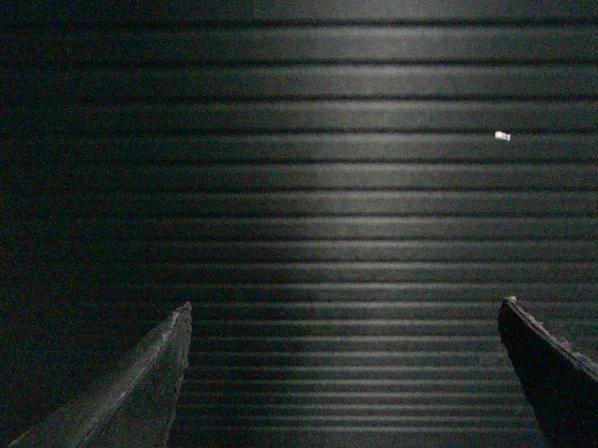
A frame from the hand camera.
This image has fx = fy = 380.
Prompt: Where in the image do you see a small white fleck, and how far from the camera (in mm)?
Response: 503,136, 274 mm

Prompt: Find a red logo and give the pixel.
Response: I can't find the red logo in this picture.

